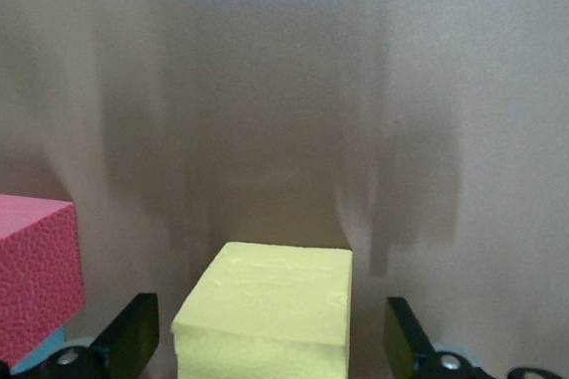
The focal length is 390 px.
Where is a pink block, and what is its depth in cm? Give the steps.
Location: (29, 285)
Edges: (29, 198), (29, 351)
Apparent size = 351 − 198 = 153 px
Actual size ≈ 7.0 cm
Distance from the camera = focal length × actual size / apparent size = 390 × 7.0 / 153 = 17.8 cm
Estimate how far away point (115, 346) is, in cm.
11.6
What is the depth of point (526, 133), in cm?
14.9
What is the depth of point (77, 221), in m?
0.193
